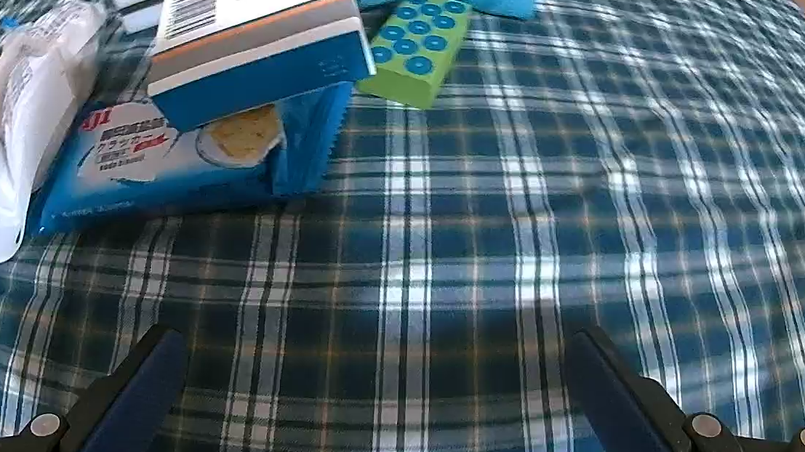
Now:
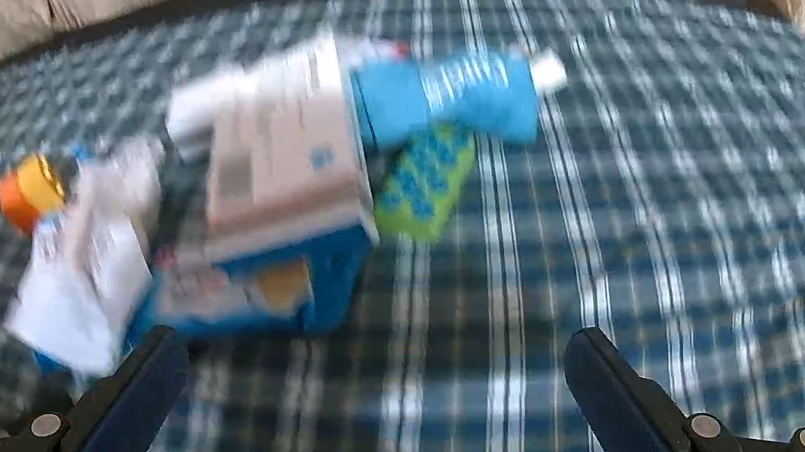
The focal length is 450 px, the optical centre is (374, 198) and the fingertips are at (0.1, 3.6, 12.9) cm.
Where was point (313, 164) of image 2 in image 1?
out of view
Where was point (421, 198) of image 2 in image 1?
[415, 54]
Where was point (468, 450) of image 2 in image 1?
[496, 354]
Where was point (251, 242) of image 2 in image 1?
[211, 70]
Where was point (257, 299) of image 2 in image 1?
[212, 151]
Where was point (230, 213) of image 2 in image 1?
[184, 41]
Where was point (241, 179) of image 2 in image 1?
[201, 9]
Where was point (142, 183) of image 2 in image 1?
[78, 37]
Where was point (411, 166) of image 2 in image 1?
[401, 24]
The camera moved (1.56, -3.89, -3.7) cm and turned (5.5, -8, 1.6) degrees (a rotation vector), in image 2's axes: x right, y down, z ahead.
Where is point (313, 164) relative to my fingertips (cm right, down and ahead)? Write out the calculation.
Match in image 1: out of view, so can't triangulate
Estimated depth ≈ 16.6 cm
Right of the camera = (x − centre x) × depth / focal length = (313 − 374) × 16.6 / 450 = -2.3 cm
Down from the camera = (y − centre y) × depth / focal length = (164 − 198) × 16.6 / 450 = -1.3 cm
From the fingertips = (right, down, depth) − fingertips = (-2.3, -1.3, 16.6) − (0.1, 3.6, 12.9) = (-2.4, -4.9, 3.7) cm
Between the fingers? no
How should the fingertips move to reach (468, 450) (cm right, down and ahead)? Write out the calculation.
Match in image 1: (496, 354)
Lens distortion: noticeable, but triangulation still works here
With the camera's turn undone = (496, 354) rotated by (-5.5, 8, -1.6) degrees = (579, 409)
Shift in x = 579 − 468 = 111 px
Pixels from centre = 579 − 374 = 205 px
Depth = (focal length × move right − pixels from centre × move ahead) / shift = (450 × 1.56 − 205 × (-3.7)) / 111 = (702 − (-758.5)) / 111 = 1460.5 / 111 = 13.2 cm
Right of the camera ≈ 3.2 cm
Down from the camera ≈ 8.5 cm
From the fingertips = (right, down, depth) − fingertips = (3.2, 8.5, 13.2) − (0.1, 3.6, 12.9) = (3.1, 4.9, 0.3) cm
Between the fingers? no
